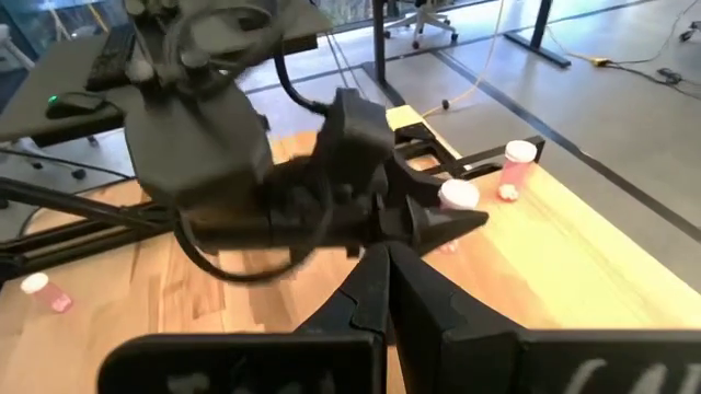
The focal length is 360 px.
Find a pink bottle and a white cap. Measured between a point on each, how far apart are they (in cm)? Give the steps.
Pink bottle: pixel (521, 151), depth ≈ 33.1 cm
White cap: pixel (458, 193), depth ≈ 24.8 cm
Gap across the image ≈ 9.2 cm
Depth gap = 33.1 - 24.8 = 8.3 cm
Distance = √(gap across the image² + depth gap²) = √(9.2² + 8.3²) = 12.4 cm
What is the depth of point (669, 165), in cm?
180.4
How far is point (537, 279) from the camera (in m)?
0.300
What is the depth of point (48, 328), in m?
0.460
